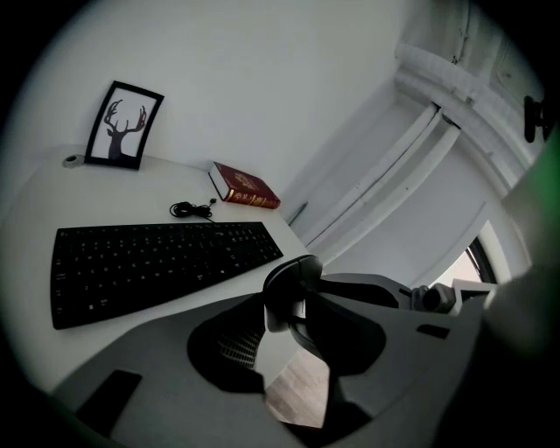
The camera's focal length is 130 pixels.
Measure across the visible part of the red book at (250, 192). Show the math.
Physical size ≈ 28.4 cm
Endpoints: (211, 178), (279, 203)
Size in pixels = sqrt((279 - 211)^2 + (203 - 178)^2) = 72 px
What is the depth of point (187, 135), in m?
0.31
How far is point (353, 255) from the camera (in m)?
0.81
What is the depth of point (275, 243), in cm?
37.6
